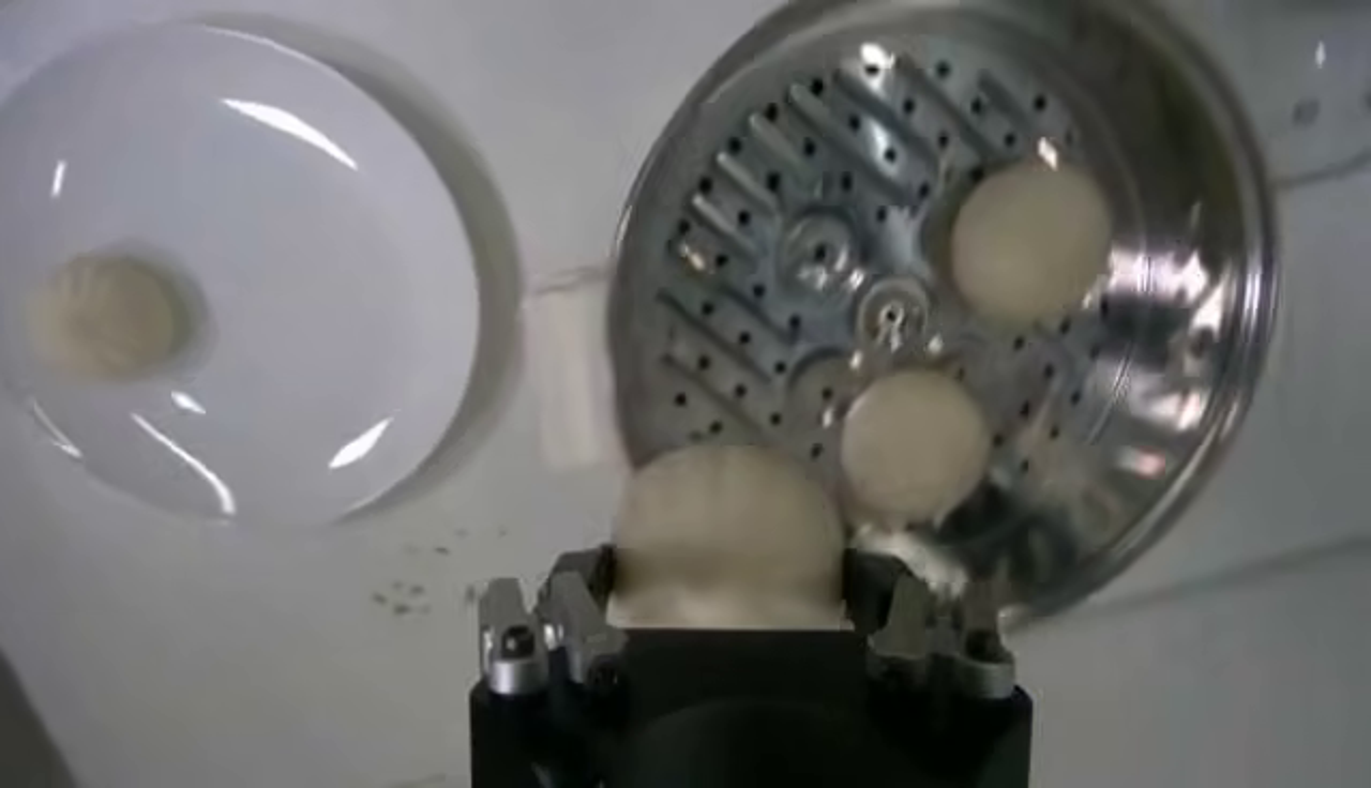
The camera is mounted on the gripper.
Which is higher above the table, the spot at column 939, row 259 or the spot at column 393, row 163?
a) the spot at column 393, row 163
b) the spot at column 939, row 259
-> b
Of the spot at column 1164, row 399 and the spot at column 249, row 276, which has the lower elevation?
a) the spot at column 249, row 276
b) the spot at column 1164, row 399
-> a
